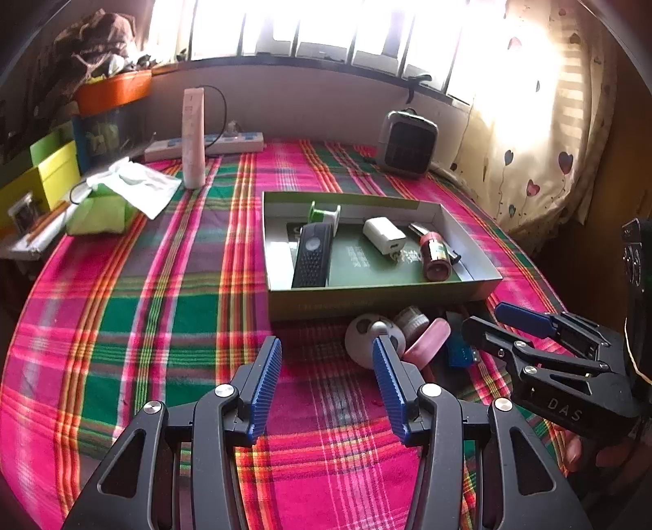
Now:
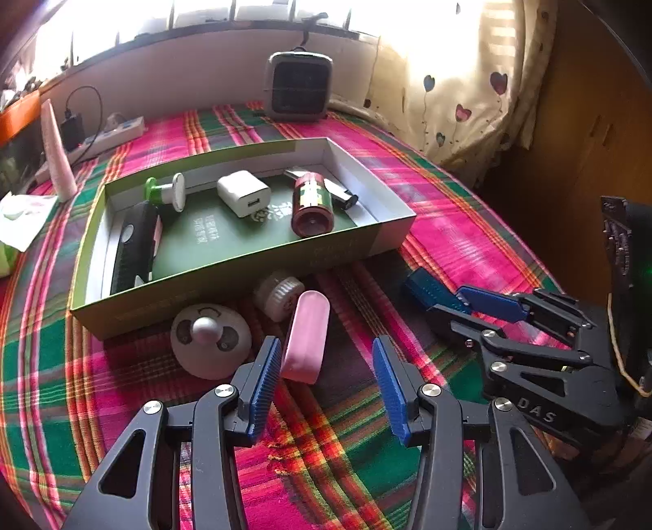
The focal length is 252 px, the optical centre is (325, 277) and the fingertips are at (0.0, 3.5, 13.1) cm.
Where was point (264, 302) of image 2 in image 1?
[405, 324]
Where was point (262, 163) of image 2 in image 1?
[391, 213]
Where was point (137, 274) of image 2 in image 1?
[325, 278]
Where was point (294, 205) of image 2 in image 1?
[423, 255]
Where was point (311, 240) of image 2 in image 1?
[439, 284]
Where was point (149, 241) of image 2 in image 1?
[329, 255]
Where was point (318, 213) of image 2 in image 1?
[444, 265]
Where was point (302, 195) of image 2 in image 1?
[431, 249]
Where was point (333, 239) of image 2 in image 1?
[452, 287]
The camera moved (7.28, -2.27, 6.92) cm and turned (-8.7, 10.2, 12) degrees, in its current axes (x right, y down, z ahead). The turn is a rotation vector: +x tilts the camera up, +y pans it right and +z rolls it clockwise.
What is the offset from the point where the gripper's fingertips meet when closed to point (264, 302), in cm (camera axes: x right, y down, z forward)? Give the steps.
In image 1: (405, 324)
Lens distortion: too large to triangulate
Depth ≈ 13.4 cm
Right of the camera = (x - centre x) · depth / focal length = (264 - 325) · 13.4 / 252 = -3.2 cm
Down from the camera = (y - centre y) · depth / focal length = (302 - 277) · 13.4 / 252 = 1.3 cm
From the fingertips = (right, down, depth) - fingertips = (-3.2, 1.3, 13.4) - (0.0, 3.5, 13.1) = (-3.2, -2.2, 0.3) cm
Between the fingers? no
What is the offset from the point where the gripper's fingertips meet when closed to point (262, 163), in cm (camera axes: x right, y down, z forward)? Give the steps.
In image 1: (391, 213)
Lens distortion: too large to triangulate
Depth ≈ 23.3 cm
Right of the camera ≈ -6.5 cm
Down from the camera ≈ -11.6 cm
From the fingertips = (right, down, depth) - fingertips = (-6.5, -11.6, 23.3) - (0.0, 3.5, 13.1) = (-6.5, -15.1, 10.2) cm
Between the fingers? no
